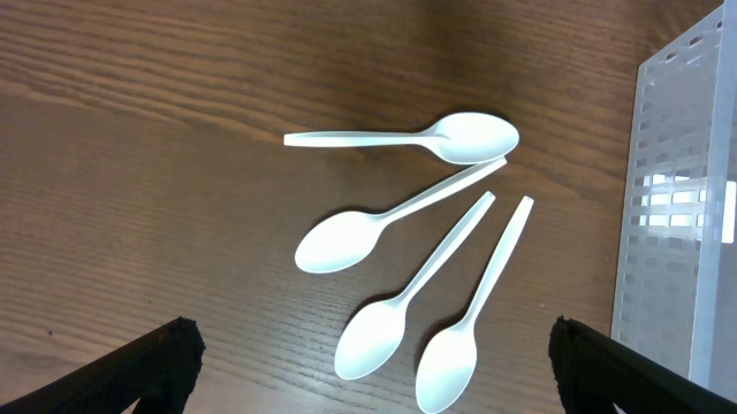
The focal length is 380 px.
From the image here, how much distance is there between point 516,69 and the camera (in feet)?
0.91

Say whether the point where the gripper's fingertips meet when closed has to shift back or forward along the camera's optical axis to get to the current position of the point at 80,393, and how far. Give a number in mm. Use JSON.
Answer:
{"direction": "back", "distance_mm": 36}

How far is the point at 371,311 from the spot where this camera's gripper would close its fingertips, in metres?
0.18

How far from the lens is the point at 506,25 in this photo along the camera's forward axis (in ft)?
0.92

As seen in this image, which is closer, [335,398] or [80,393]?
[80,393]

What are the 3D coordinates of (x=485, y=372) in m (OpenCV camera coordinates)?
(0.084, 0.121, 0.272)

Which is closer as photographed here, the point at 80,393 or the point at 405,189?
the point at 80,393

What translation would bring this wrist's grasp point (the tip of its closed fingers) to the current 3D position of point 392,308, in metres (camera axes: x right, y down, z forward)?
(0.016, 0.039, 0.174)

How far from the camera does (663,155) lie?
9.33 inches

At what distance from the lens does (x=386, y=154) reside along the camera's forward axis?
0.28 metres

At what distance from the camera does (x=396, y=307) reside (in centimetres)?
27.0

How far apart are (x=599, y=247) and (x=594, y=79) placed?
12.6 cm

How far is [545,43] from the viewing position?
10.98 inches

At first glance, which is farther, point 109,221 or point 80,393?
point 109,221

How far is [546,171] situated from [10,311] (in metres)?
0.41

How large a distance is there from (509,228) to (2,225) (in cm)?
38.2

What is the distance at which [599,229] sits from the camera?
0.900ft

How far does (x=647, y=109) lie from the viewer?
261mm

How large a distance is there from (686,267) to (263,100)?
290 millimetres

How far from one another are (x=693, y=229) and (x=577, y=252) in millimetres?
79

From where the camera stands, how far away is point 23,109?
11.17 inches

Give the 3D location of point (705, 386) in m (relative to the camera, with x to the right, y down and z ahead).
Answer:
(0.168, 0.091, 0.187)

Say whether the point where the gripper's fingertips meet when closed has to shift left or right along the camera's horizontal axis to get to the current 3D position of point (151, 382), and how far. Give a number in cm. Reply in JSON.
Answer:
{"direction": "left", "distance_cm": 4.4}

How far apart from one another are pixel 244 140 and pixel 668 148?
0.939 feet

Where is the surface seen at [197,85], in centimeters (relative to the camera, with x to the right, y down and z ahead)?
(-13.2, -9.3, 28.2)
